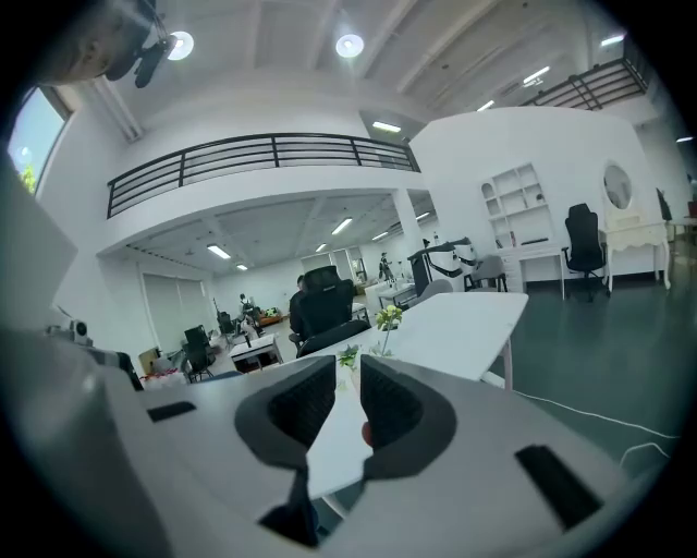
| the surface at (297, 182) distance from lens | 2.11 meters |
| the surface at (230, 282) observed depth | 4.97 meters |
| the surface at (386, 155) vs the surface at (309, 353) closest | The surface at (309, 353) |
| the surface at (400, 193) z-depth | 2.85 meters |
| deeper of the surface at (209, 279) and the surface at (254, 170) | The surface at (209, 279) |
